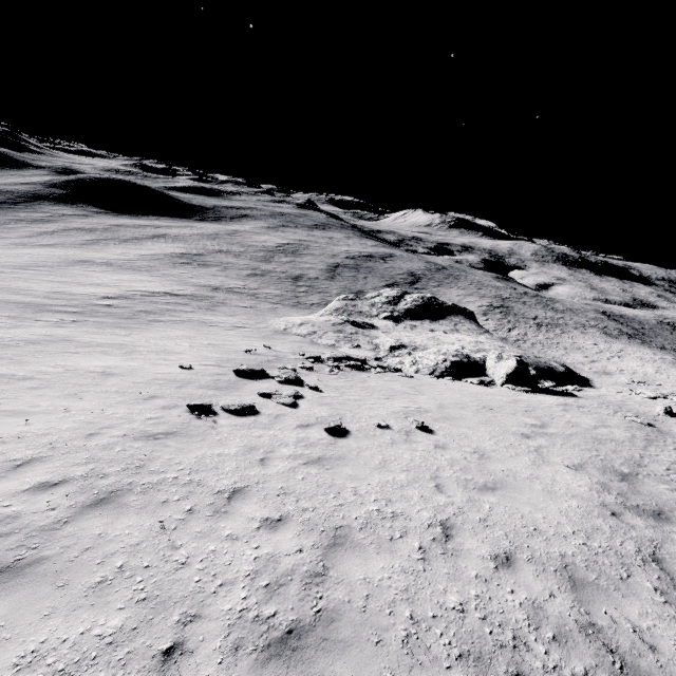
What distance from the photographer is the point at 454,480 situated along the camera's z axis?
830 cm

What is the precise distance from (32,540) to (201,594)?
2.68 m

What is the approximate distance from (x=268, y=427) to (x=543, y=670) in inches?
290

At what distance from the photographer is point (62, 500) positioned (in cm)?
579

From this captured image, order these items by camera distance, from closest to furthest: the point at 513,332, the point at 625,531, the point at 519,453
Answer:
the point at 625,531 < the point at 519,453 < the point at 513,332

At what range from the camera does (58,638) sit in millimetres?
3797

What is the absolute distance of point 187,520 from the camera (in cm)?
577

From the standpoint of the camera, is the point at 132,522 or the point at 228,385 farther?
the point at 228,385

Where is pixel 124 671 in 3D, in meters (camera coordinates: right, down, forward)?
(-2.28, 3.55, 3.61)

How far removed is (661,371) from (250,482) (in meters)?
50.1

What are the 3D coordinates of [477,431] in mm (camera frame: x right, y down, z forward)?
(4830, 3226, 11664)

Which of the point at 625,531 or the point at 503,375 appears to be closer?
the point at 625,531

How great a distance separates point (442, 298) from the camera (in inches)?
2621

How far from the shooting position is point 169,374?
13484 millimetres

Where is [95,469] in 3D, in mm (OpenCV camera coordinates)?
(-4830, 2620, 6734)

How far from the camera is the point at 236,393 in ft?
40.4

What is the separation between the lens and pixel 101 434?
8.10 m

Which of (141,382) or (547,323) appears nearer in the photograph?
(141,382)

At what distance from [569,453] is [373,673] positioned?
9.89 meters

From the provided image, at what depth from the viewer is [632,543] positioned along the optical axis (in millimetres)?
6906

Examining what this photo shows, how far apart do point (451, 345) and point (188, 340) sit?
21.4m

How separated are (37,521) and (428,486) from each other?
7281mm

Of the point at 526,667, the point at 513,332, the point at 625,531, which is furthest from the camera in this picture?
the point at 513,332
